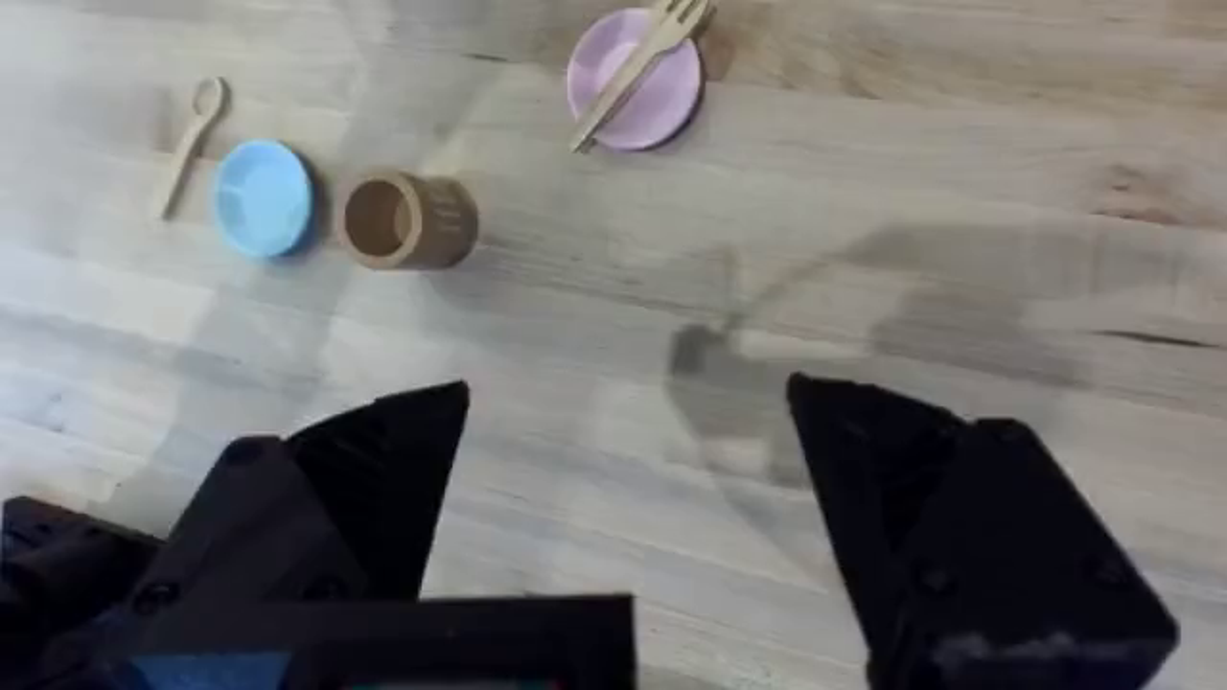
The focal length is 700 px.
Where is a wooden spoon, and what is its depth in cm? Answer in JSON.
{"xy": [192, 140], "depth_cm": 48.9}
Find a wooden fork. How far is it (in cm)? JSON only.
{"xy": [637, 69], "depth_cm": 39.7}
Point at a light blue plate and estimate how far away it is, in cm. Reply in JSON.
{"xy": [263, 196], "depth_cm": 47.9}
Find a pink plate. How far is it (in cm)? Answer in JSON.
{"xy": [660, 100], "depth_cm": 40.6}
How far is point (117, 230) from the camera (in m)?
0.516
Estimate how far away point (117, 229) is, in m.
0.516
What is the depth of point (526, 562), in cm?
45.5
